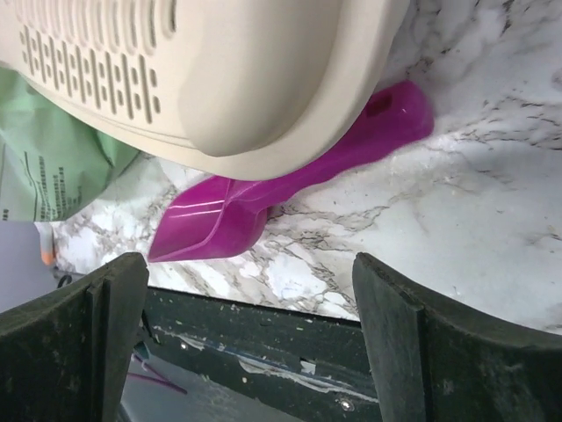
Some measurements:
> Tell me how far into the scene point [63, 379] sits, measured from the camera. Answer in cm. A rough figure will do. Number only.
9
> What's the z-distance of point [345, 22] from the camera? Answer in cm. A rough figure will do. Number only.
9
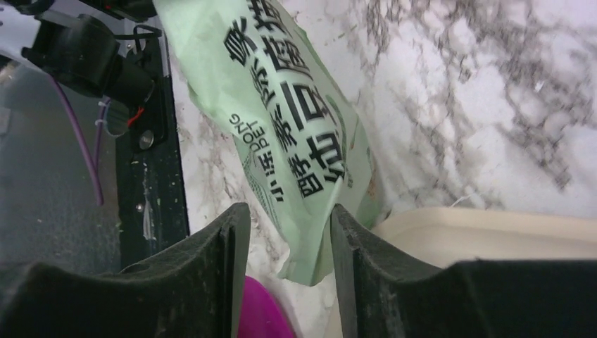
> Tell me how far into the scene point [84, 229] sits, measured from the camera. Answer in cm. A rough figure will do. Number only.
48
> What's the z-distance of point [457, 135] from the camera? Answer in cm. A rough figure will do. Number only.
28
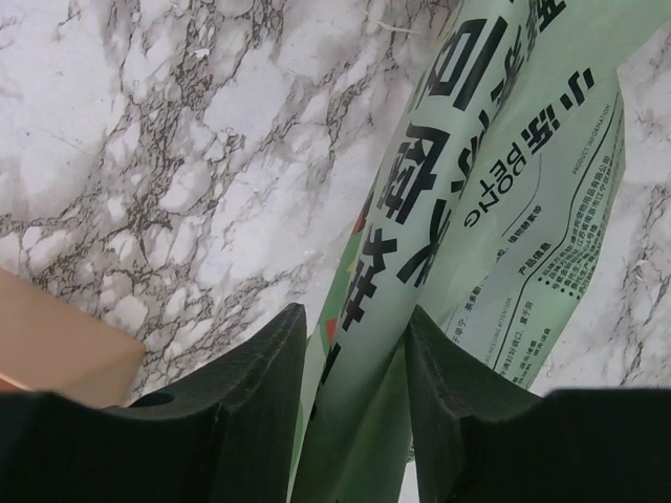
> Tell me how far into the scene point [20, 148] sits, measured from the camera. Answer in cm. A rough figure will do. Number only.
31
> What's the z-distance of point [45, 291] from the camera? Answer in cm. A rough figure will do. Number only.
32
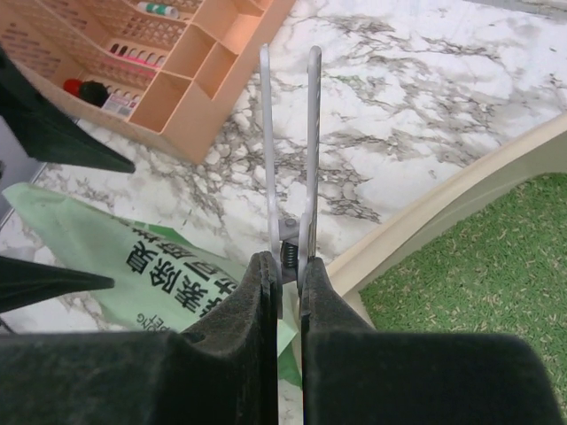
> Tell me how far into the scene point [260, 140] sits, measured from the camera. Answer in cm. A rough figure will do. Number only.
54
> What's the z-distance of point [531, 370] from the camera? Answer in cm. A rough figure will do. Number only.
3
